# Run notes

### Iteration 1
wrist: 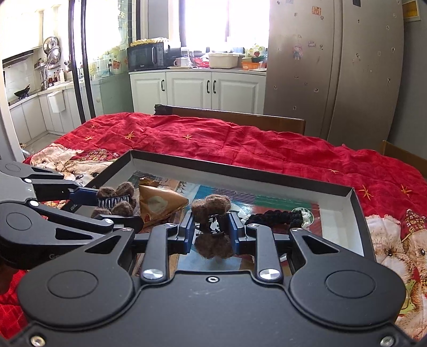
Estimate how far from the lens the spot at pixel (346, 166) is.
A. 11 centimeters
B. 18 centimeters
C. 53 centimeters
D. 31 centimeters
D. 31 centimeters
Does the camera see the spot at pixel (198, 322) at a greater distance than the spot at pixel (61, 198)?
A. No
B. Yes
A. No
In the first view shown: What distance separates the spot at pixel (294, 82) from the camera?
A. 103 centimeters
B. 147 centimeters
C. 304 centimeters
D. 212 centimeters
A. 103 centimeters

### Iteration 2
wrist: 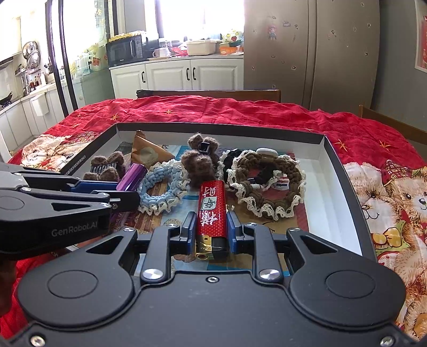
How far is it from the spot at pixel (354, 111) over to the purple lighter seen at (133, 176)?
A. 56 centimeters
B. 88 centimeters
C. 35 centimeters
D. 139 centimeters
D. 139 centimeters
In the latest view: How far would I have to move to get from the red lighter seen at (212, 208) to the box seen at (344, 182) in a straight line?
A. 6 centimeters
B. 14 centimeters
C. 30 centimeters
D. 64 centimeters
B. 14 centimeters

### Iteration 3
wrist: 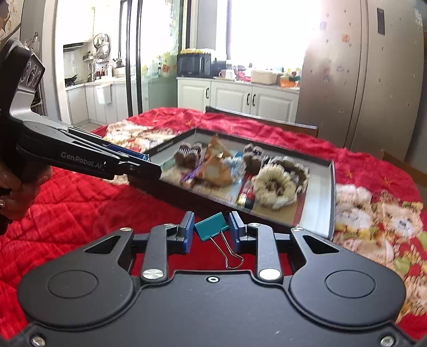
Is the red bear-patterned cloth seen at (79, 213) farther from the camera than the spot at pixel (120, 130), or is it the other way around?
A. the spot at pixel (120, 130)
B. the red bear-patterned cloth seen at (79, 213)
A. the spot at pixel (120, 130)
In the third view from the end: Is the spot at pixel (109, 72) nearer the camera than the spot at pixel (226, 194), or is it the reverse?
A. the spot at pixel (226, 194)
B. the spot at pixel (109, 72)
A. the spot at pixel (226, 194)
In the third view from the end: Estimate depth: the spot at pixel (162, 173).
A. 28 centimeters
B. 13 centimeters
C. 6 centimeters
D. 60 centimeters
A. 28 centimeters

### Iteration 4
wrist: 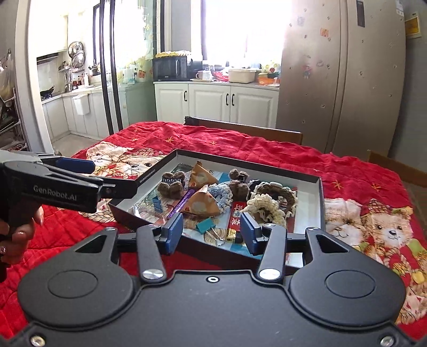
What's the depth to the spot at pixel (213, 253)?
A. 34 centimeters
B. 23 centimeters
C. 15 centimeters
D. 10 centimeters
B. 23 centimeters
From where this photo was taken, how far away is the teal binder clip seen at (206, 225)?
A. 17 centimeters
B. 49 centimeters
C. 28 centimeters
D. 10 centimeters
C. 28 centimeters
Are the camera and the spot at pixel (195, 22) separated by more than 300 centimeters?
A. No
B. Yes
A. No
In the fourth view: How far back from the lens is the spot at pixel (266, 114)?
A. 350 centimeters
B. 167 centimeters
B. 167 centimeters
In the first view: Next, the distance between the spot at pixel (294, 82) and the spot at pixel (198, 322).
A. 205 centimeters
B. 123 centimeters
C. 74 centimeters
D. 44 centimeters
B. 123 centimeters
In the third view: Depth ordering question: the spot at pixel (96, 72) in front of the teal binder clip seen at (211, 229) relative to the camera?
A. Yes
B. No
B. No
